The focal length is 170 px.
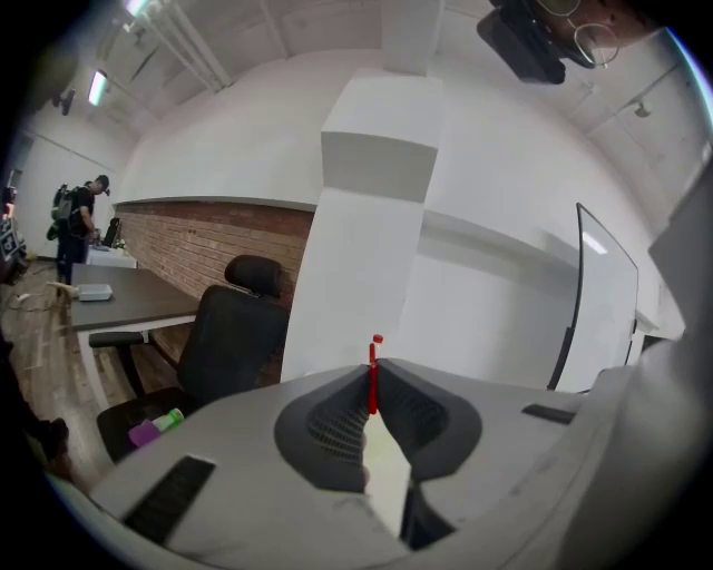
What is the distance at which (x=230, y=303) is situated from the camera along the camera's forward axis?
2.119 feet

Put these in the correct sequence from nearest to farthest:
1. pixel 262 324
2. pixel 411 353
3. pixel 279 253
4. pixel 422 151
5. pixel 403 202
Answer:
1. pixel 422 151
2. pixel 403 202
3. pixel 262 324
4. pixel 411 353
5. pixel 279 253

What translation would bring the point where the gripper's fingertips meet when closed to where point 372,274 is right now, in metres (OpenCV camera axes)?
(0.032, -0.083, 0.444)

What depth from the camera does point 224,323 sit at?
0.60 meters

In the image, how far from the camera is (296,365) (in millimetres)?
569

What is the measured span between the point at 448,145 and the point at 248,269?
1.05 meters

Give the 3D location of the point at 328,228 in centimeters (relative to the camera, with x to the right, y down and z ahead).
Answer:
(-11.6, -19.4, 57.5)

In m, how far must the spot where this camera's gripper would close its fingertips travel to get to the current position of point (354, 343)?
0.47

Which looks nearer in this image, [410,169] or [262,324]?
[410,169]

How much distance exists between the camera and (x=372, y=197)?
56.2cm

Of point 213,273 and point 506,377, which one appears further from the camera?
point 213,273

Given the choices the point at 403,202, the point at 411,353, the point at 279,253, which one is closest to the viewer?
the point at 403,202

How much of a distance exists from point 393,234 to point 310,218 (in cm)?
44.7

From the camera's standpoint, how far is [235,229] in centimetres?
81.2

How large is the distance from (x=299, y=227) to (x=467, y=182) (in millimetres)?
779

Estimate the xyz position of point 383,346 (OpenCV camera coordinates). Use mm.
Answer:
(78, 214, 541)

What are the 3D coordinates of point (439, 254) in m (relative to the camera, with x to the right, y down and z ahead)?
(0.344, -0.126, 0.690)

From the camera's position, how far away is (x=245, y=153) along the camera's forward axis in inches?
26.82

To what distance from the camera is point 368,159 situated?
477mm

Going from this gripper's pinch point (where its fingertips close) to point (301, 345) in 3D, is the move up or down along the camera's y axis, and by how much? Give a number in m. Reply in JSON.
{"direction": "down", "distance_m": 0.174}

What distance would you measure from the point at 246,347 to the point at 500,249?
1.21 meters

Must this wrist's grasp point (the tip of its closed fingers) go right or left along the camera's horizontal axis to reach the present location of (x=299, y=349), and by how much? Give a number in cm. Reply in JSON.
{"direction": "left", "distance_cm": 23.2}

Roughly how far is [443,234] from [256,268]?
2.827 ft

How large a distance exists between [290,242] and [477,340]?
1.01 meters

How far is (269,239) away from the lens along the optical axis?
0.79 meters

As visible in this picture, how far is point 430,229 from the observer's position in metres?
0.69

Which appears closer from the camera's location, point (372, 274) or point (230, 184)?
point (372, 274)
